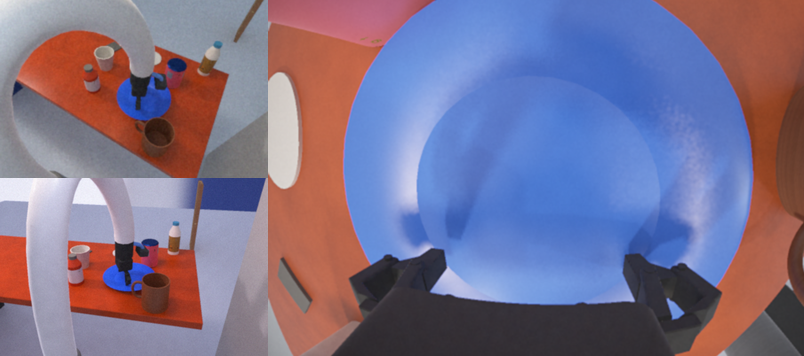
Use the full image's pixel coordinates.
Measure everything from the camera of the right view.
Question: If we only count the gripper's forward direction, how far is the coaster near (284,131) from the fingertips?
Answer: 17 millimeters

Question: If we only count the gripper's forward direction, how far is the tile near (298,284) from the fingertips?
Answer: 28 millimeters

Question: which direction should the robot hand go, and how much, to face the coaster near (284,131) straight on
Answer: 207 millimeters left / 69 millimeters up

Question: What lateral and vertical jog brings the TCP onto the line toward the tile near (298,284)?
Answer: 274 millimeters left / 98 millimeters down

